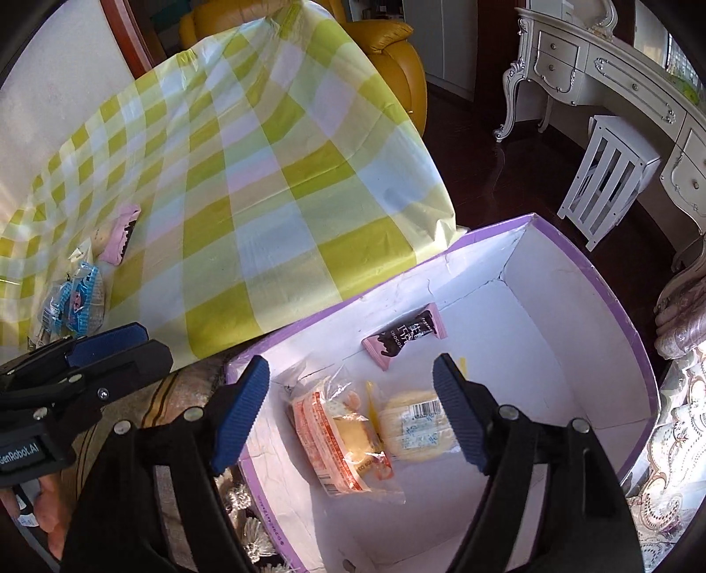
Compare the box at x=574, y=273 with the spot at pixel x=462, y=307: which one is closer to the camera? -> The box at x=574, y=273 sits closer.
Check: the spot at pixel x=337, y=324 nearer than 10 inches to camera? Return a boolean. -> true
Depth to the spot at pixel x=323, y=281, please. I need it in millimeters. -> I'd say 172 millimeters.
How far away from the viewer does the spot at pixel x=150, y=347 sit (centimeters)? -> 9.2 centimeters from the camera.
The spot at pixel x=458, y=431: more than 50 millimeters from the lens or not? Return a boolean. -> true
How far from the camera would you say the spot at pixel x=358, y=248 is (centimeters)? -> Roughly 17.9 centimeters.
